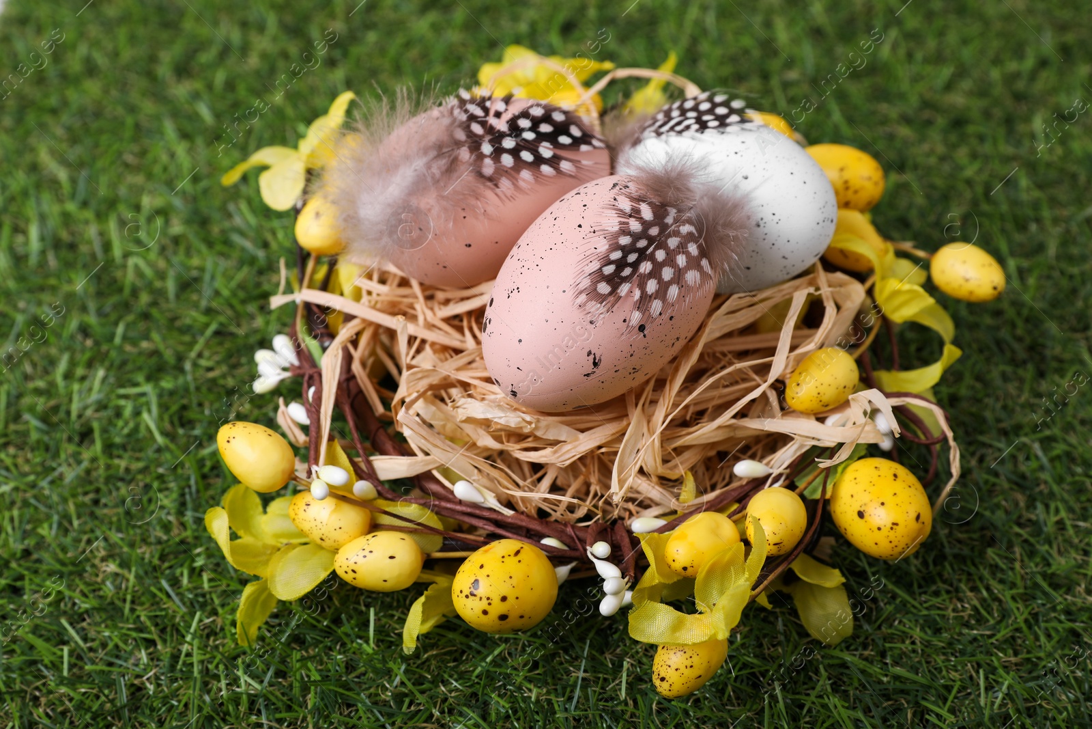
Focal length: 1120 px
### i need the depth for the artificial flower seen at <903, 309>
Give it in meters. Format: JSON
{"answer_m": 0.265}

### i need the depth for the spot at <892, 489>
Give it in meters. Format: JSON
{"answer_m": 0.239}

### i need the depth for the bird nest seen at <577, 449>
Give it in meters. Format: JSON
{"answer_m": 0.251}

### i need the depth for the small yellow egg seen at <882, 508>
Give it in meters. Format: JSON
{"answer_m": 0.237}

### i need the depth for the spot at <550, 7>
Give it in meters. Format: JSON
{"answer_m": 0.384}

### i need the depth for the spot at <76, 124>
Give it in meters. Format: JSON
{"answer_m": 0.363}

